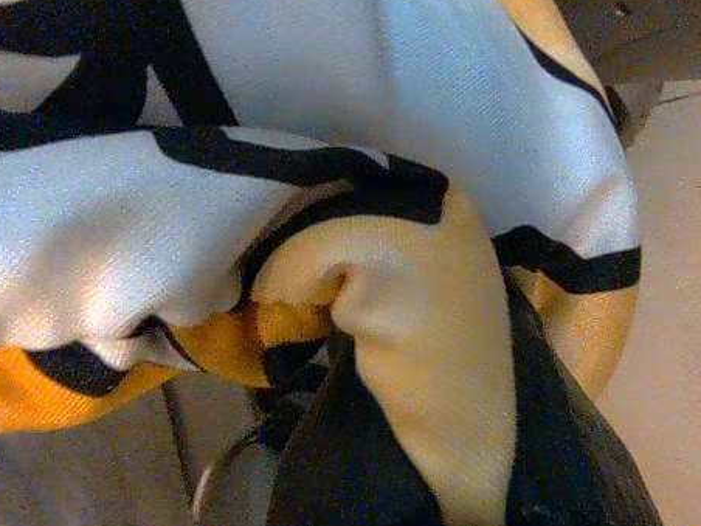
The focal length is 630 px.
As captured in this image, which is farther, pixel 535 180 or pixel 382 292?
pixel 535 180

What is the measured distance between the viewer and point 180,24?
7.5 centimetres

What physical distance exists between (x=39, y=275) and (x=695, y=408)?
2.164 feet

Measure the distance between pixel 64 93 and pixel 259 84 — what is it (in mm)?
23

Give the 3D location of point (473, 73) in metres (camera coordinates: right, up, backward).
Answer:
(0.018, 0.027, -0.088)

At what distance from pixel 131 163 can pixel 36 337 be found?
0.023 meters

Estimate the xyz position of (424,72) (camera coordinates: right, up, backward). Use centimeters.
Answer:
(1.0, 2.7, -8.7)

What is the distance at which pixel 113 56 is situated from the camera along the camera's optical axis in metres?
0.075

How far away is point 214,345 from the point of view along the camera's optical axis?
0.276ft

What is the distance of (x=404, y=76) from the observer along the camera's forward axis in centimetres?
8.6

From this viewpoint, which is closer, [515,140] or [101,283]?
[101,283]

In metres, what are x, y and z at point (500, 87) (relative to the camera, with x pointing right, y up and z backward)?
(0.022, 0.025, -0.089)

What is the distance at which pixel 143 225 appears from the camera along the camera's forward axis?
0.212 feet

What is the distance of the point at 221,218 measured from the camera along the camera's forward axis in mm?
66

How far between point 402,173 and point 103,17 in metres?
0.039

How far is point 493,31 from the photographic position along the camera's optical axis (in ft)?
0.287

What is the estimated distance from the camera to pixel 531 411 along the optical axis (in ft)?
0.196

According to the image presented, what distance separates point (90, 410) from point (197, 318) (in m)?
0.023

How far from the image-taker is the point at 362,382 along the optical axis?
0.216 feet
